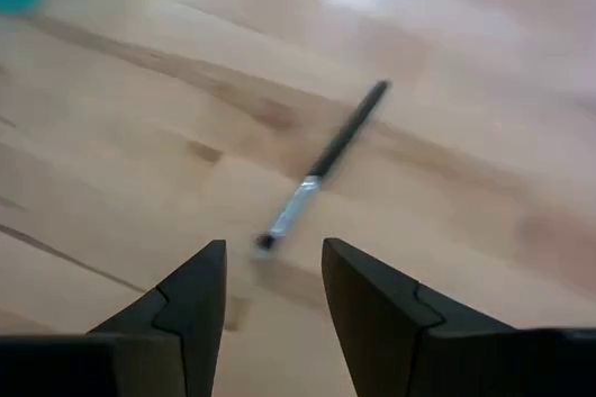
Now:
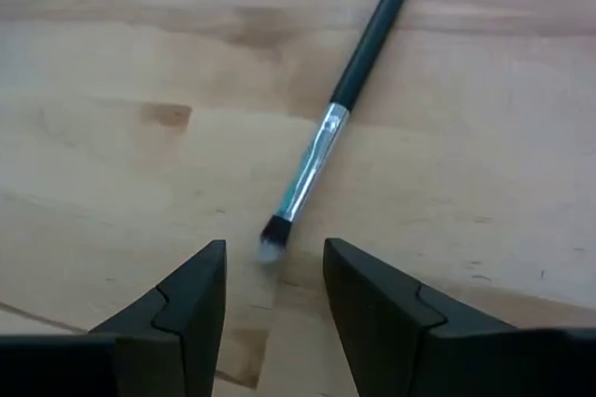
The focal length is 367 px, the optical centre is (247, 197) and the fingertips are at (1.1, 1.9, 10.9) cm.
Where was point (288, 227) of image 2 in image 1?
[273, 242]
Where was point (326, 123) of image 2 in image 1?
[304, 185]
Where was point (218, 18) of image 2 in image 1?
[251, 100]
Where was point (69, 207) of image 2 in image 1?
[120, 195]
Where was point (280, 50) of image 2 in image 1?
[284, 133]
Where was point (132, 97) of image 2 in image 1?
[180, 133]
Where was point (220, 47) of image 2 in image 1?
[249, 120]
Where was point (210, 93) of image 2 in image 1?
[236, 147]
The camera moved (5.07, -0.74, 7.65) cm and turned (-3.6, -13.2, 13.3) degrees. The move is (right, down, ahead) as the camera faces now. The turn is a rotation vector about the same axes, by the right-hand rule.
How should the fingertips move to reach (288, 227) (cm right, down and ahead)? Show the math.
Match in image 1: (273, 242)
Lens distortion: small
Corrected for the turn = (273, 242) rotated by (3.6, 13.2, -13.3) degrees = (367, 203)
Shift in x = 367 - 288 = 79 px
Pixels from centre = 367 - 247 = 120 px
Depth = (focal length * move right - pixels from centre * move ahead) / shift = (367 * 5.07 - 120 * 7.65) / 79 = (1860.69 - 918) / 79 = 942.69 / 79 = 11.9 cm
Right of the camera = (x - centre x) * depth / focal length = (288 - 247) * 11.9 / 367 = 1.3 cm
Down from the camera = (y - centre y) * depth / focal length = (227 - 197) * 11.9 / 367 = 1.0 cm
From the fingertips = (right, down, depth) - fingertips = (1.3, 1.0, 11.9) - (1.1, 1.9, 10.9) = (0.2, -0.9, 1.0) cm
Between the fingers? maybe
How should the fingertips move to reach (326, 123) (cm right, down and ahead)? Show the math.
Match in image 1: (304, 185)
Lens distortion: small
Corrected for the turn = (304, 185) rotated by (3.6, 13.2, -13.3) degrees = (388, 136)
Shift in x = 388 - 326 = 62 px
Pixels from centre = 388 - 247 = 141 px
Depth = (focal length * move right - pixels from centre * move ahead) / shift = (367 * 5.07 - 141 * 7.65) / 62 = (1860.69 - 1078.65) / 62 = 782.04 / 62 = 12.6 cm
Right of the camera = (x - centre x) * depth / focal length = (326 - 247) * 12.6 / 367 = 2.7 cm
Down from the camera = (y - centre y) * depth / focal length = (123 - 197) * 12.6 / 367 = -2.5 cm
From the fingertips = (right, down, depth) - fingertips = (2.7, -2.5, 12.6) - (1.1, 1.9, 10.9) = (1.6, -4.4, 1.7) cm
Between the fingers? no
